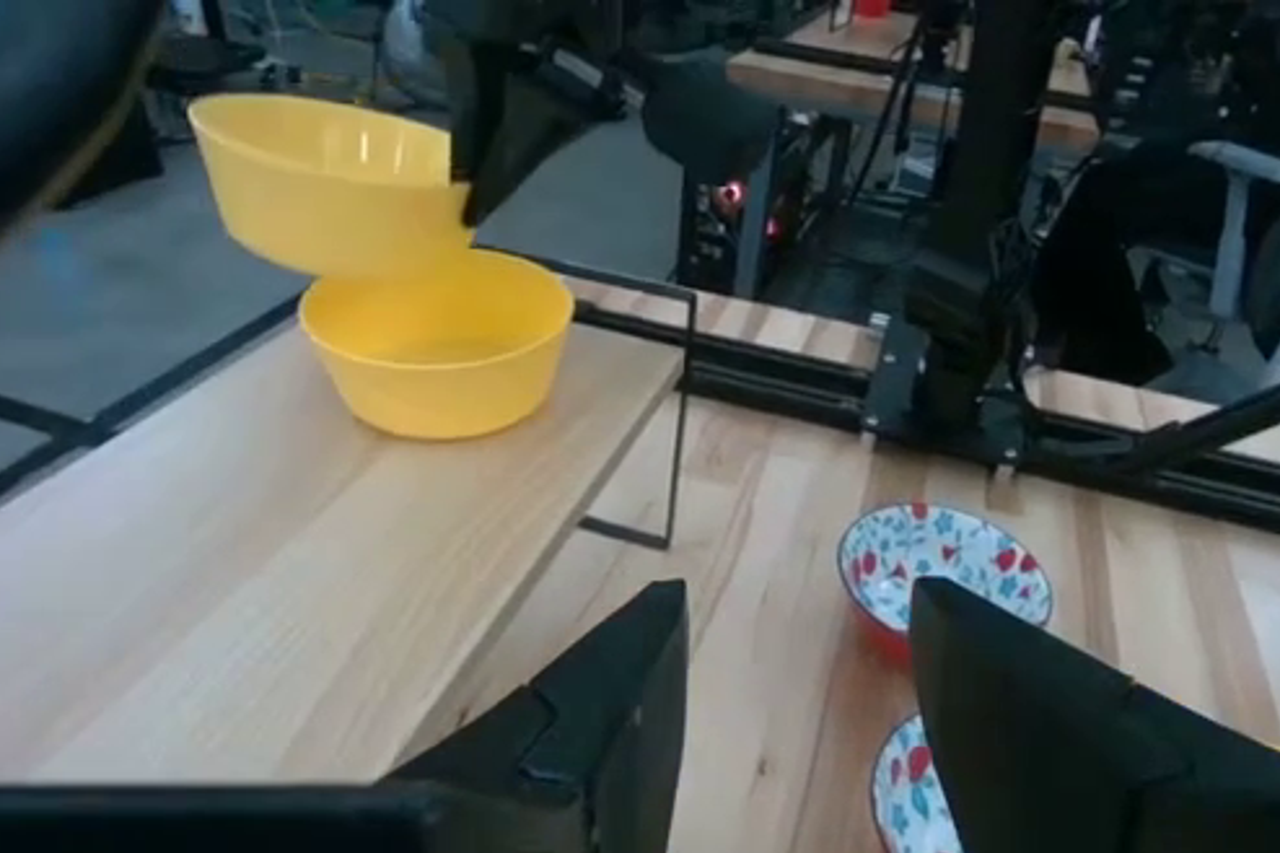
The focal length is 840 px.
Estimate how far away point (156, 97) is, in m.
3.37
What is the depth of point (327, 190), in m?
0.31
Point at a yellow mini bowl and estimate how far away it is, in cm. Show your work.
Pixel: (457, 377)
Endpoints: (329, 372), (568, 324)
Size in the image = √((568 − 329)² + (372 − 324)²) = 244 px
Physical size ≈ 10.4 cm
Distance = focal length × physical size / size in the image = 840 × 10.4 / 244 = 35.8 cm
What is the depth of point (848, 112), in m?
1.83
